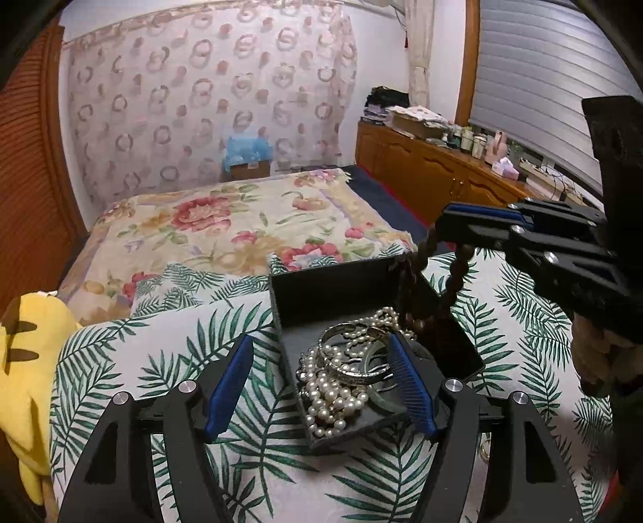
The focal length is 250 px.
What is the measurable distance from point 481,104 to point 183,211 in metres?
2.048

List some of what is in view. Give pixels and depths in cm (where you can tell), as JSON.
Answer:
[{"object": "open black jewelry box", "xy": [306, 298], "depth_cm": 20.8}, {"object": "pearl necklace", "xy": [330, 398]}, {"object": "patterned curtain", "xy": [209, 81], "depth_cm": 122.4}, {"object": "green bangle", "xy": [382, 402]}, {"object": "palm-leaf cloth", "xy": [201, 334], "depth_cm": 20.4}, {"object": "floral bedspread", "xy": [225, 225], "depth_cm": 86.5}]

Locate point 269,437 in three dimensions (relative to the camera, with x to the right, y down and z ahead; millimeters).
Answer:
(-37, 118, 148)

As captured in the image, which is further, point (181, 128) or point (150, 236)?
point (181, 128)

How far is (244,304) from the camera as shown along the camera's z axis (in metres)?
0.232

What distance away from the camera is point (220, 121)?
1.478 m

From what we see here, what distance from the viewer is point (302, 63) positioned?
4.500ft

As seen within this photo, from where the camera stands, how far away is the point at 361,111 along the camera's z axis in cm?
183.3

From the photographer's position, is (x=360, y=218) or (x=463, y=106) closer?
(x=360, y=218)

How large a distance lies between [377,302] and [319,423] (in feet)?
0.430

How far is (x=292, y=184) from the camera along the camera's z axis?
45.92 inches

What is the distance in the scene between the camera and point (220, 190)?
3.544ft

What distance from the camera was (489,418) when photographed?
2.25 inches

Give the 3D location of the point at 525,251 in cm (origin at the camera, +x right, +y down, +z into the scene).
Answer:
(9.4, -1.0, 8.5)

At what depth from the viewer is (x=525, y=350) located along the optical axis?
205 mm

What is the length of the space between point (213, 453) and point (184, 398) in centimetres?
11.5

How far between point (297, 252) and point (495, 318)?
1.956 feet

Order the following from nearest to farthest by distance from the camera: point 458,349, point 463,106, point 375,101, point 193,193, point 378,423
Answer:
point 378,423, point 458,349, point 193,193, point 463,106, point 375,101
